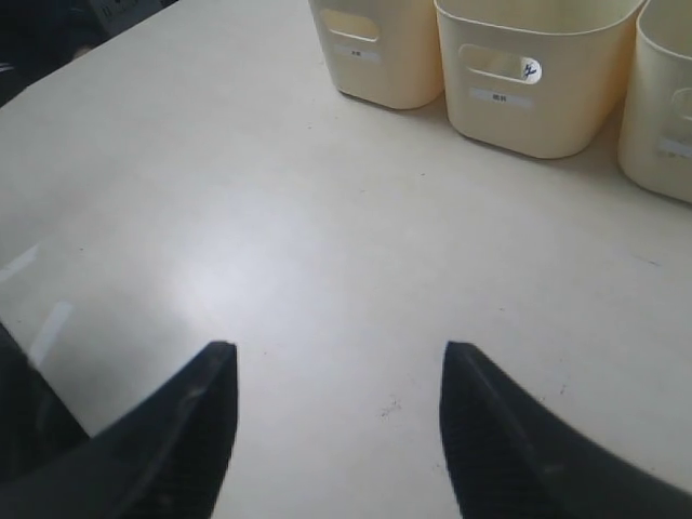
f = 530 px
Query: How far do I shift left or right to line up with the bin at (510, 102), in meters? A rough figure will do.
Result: 0.16 m right.
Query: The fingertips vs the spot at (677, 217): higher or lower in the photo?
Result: Lower.
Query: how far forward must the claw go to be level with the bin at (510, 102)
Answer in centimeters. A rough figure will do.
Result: 41 cm.
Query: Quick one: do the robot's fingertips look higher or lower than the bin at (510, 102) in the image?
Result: Lower.
